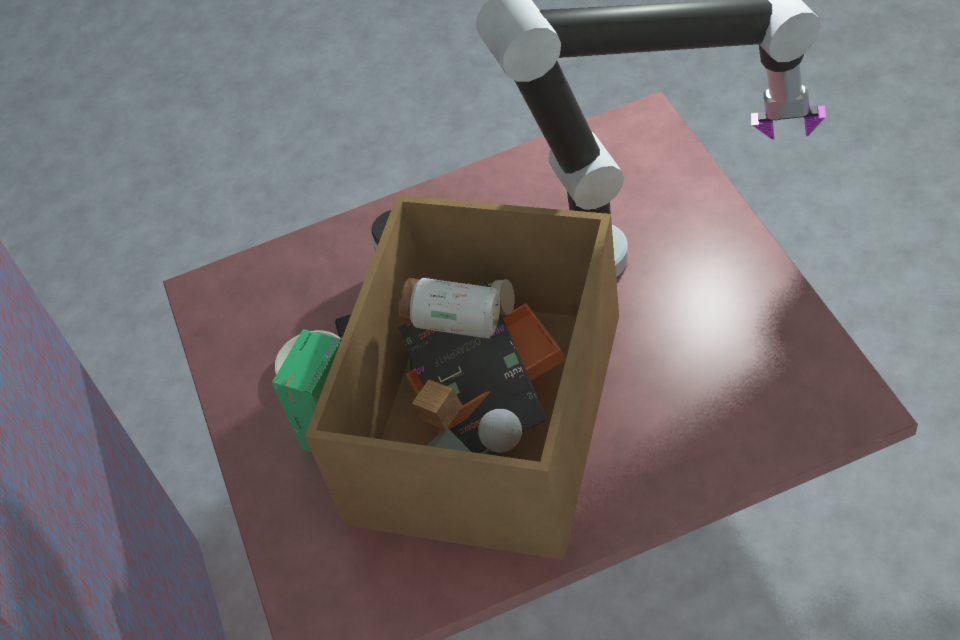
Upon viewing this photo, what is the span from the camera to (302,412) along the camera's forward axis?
167.1 centimetres

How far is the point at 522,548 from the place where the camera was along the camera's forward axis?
1.606 metres

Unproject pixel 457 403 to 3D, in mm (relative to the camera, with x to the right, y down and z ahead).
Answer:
(-29, 108, 1621)

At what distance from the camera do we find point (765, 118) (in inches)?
72.46

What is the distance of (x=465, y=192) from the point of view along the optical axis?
2032 millimetres

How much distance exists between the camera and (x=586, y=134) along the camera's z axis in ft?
5.493

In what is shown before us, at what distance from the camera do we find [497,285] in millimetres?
1750

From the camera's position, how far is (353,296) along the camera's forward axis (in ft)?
6.325

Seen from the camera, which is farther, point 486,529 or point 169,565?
point 169,565

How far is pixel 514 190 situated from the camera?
6.626ft

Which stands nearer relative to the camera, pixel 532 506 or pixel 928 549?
pixel 532 506

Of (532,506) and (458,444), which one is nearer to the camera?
(532,506)

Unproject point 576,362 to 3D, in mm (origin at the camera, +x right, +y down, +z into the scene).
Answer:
(118, 52, 1536)

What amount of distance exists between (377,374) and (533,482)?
339 mm

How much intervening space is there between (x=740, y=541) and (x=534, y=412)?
0.922 meters

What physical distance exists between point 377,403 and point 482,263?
0.254 m

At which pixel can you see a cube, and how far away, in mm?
(437, 404), 1594 mm

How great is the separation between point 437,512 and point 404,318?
25.8 cm
